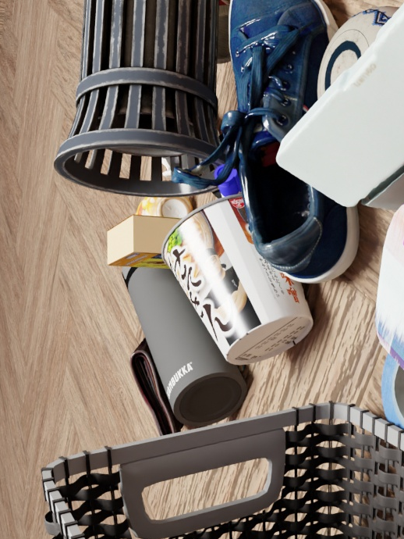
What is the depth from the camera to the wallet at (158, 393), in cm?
86.3
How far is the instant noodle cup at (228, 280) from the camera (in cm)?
67.0
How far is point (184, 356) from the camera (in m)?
0.796
